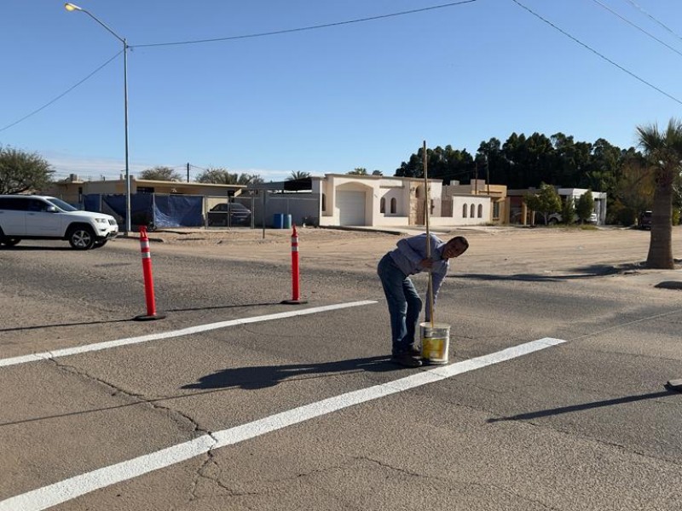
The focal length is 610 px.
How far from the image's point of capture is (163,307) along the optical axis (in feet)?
32.2

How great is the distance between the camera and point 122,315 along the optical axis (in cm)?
916

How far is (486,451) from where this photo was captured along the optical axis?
4195mm

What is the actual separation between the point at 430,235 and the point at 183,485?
11.4 feet

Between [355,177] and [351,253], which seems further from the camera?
[355,177]

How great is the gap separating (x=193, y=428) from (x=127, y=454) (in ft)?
1.86

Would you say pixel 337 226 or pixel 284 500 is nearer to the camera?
pixel 284 500

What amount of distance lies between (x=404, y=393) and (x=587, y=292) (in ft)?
26.8

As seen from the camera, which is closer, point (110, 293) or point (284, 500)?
point (284, 500)

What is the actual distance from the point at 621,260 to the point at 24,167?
167 feet

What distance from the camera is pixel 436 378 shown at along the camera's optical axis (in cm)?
592

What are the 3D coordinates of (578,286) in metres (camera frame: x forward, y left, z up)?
(13.38, -5.20, -0.68)

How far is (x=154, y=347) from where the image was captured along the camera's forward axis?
7.13 meters

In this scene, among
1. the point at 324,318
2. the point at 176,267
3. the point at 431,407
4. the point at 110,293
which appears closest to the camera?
the point at 431,407

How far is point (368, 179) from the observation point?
46.4 m

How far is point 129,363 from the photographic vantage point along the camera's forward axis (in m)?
6.47

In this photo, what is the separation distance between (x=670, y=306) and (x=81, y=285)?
11.0 m

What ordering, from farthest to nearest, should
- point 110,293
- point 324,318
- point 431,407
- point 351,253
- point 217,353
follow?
point 351,253, point 110,293, point 324,318, point 217,353, point 431,407

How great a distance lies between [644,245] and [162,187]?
122ft

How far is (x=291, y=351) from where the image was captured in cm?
697

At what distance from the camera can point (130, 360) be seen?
6574 millimetres

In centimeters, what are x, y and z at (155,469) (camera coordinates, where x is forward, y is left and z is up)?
(393, 119, -138)

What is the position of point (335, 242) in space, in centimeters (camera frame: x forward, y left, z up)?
(2972, 27, 64)
